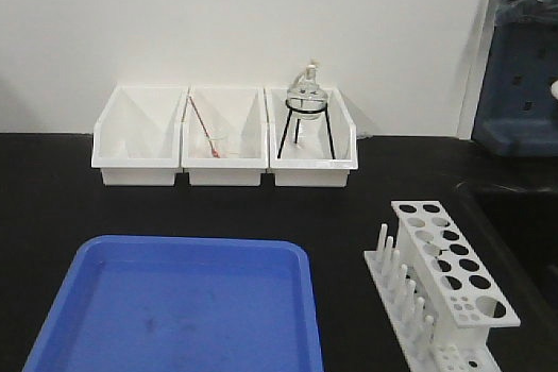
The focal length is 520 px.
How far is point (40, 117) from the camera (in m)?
1.144
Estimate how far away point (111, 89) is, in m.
1.105
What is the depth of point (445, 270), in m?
0.631
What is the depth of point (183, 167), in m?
0.932
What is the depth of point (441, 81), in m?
1.103
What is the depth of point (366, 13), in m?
1.036
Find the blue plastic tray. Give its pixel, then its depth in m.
(123, 292), 0.726 m
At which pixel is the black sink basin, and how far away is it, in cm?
(521, 235), 41.5 cm
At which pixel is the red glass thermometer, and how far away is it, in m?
(213, 149), 1.046 m
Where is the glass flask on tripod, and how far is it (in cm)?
(307, 99), 100.5 cm
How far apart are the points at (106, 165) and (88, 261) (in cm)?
21.6
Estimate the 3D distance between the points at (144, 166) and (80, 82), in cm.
29.1
